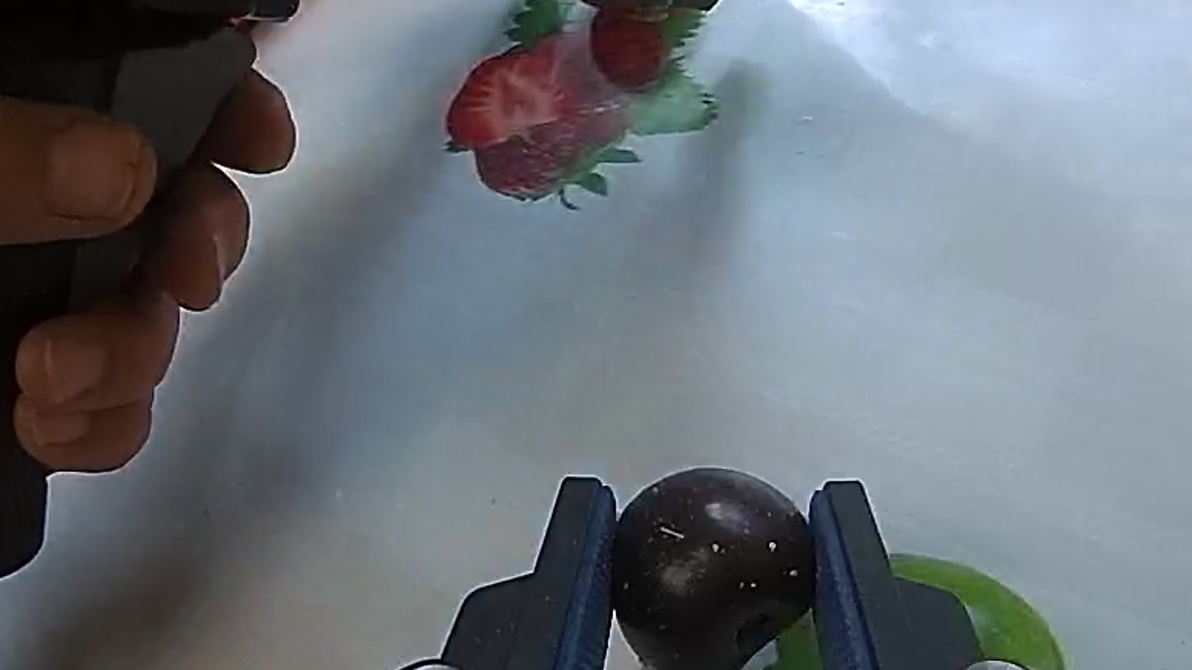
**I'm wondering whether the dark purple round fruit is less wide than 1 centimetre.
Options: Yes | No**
No

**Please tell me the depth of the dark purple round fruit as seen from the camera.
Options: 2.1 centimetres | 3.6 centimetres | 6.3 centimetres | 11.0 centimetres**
11.0 centimetres

